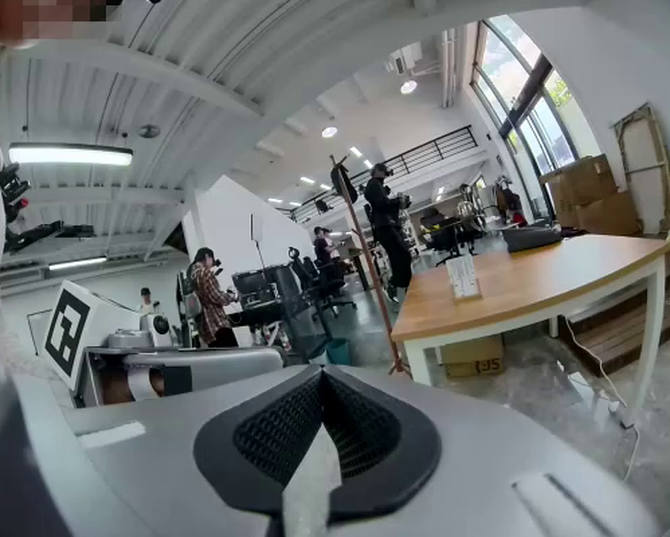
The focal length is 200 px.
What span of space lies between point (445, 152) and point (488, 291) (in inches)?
276.81

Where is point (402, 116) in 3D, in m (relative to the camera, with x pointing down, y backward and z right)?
(-4.954, -5.546, 2.259)

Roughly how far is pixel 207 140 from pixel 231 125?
0.382 meters

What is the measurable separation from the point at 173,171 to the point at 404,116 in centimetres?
673.7

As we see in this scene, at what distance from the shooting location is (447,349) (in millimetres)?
1208

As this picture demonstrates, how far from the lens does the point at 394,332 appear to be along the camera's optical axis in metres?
0.614

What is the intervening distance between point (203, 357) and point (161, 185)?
11.606ft

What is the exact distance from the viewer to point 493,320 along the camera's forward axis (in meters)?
0.475

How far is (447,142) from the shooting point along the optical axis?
556.1 centimetres

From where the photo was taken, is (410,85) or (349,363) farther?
(410,85)

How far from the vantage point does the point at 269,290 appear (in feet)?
7.211

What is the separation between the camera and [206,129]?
5.760 ft

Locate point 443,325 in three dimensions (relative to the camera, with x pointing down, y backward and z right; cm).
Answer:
(16.4, -54.0, 31.2)

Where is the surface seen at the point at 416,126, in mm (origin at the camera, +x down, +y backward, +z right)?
(-4622, -5626, 2750)

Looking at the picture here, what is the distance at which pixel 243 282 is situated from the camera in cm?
293.0

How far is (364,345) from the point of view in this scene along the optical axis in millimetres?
1921

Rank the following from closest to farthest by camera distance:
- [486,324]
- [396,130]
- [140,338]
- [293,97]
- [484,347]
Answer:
[140,338] → [486,324] → [484,347] → [293,97] → [396,130]

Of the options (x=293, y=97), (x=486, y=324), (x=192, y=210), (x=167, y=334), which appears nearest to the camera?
(x=167, y=334)

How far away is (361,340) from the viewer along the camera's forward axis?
76.26 inches

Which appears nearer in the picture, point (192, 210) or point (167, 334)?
point (167, 334)

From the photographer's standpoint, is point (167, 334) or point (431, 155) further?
point (431, 155)

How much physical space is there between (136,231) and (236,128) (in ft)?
10.292

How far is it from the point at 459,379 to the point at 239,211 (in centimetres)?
405.8
